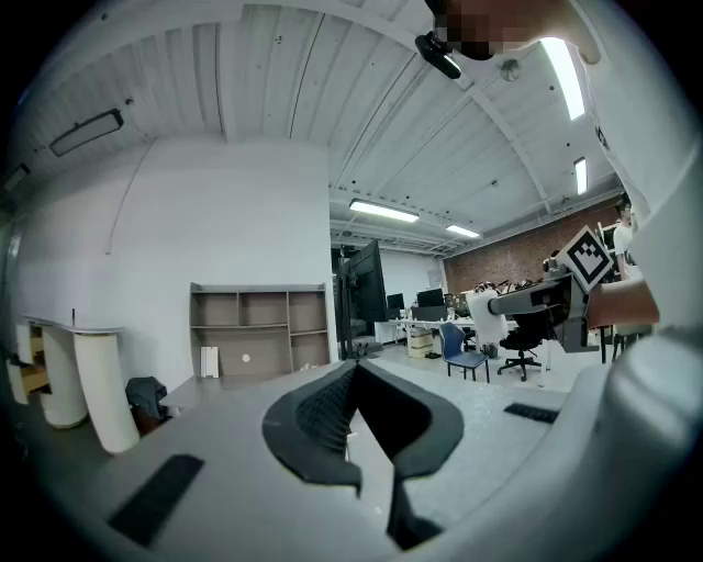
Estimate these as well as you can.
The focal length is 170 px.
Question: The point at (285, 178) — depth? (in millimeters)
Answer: 1285mm

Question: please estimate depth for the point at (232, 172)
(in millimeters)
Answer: 1093mm

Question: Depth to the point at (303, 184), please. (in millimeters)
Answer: 1349mm

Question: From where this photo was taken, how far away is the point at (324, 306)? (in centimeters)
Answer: 114.4cm

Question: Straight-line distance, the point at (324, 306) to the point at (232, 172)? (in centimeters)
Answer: 138.9cm

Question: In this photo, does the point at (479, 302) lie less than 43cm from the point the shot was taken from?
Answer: Yes

